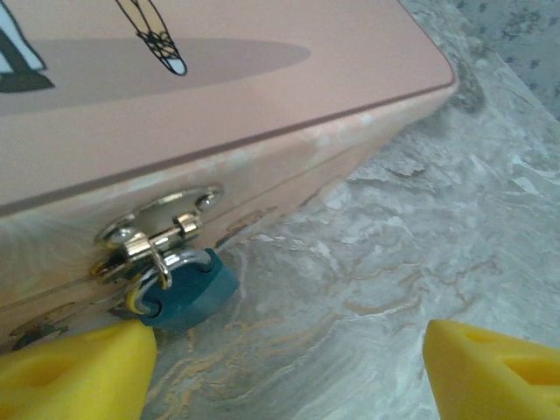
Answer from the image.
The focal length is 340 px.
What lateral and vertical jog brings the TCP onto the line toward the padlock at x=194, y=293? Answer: 26 millimeters left and 11 millimeters up should do it.
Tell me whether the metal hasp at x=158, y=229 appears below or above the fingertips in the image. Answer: In the image, the metal hasp at x=158, y=229 is above the fingertips.
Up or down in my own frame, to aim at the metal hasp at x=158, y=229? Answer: Up.
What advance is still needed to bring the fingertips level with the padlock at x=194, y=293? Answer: 6 millimeters in the pointing direction.
